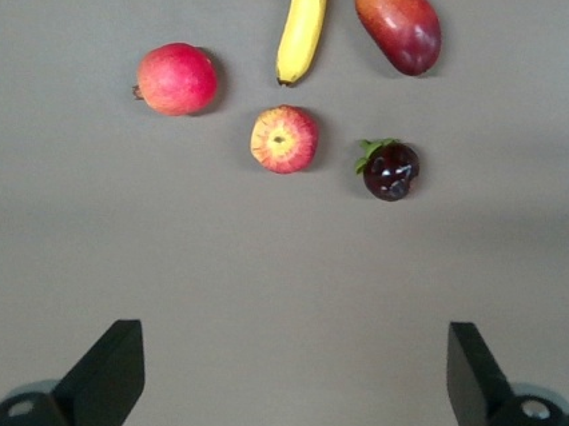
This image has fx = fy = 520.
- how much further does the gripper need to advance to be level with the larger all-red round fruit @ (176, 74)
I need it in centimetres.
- 35.6 cm
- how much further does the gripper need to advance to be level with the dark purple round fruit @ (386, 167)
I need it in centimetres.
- 35.4 cm
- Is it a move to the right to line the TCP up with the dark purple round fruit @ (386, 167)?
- yep
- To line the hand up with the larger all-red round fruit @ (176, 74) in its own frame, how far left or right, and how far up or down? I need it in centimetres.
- left: 13.9 cm / up: 10.9 cm
